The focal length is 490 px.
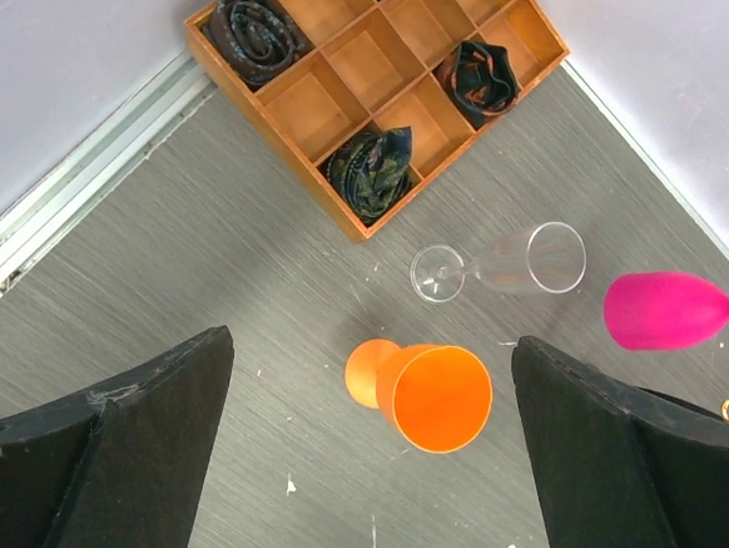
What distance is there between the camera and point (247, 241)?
504 millimetres

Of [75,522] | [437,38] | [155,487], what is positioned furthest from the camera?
[437,38]

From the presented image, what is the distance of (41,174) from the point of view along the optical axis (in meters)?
0.487

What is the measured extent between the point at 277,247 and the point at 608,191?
17.31 inches

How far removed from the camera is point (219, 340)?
0.458 ft

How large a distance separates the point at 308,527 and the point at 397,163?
380mm

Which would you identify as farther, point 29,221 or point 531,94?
point 531,94

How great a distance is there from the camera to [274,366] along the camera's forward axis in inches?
19.81

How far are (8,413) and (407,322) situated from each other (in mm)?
386

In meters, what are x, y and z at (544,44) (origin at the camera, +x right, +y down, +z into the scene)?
(0.218, -0.277, 0.590)

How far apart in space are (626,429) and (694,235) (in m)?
0.740

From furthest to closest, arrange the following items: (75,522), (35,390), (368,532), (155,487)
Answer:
(368,532), (35,390), (155,487), (75,522)

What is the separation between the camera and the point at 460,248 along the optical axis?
0.572 meters

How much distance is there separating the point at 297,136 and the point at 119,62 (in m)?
0.173

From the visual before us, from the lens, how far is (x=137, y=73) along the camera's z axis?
0.494m

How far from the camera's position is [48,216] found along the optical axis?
0.460 meters

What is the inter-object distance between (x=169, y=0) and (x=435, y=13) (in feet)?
0.950

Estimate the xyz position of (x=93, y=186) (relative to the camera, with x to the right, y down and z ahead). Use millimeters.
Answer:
(-258, -83, 474)

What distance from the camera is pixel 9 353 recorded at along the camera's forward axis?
0.438 m

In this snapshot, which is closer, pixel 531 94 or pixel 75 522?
pixel 75 522

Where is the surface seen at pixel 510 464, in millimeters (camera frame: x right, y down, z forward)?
(174, 227, 573)

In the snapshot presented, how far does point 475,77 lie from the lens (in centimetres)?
52.9

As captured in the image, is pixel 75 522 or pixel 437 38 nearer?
pixel 75 522
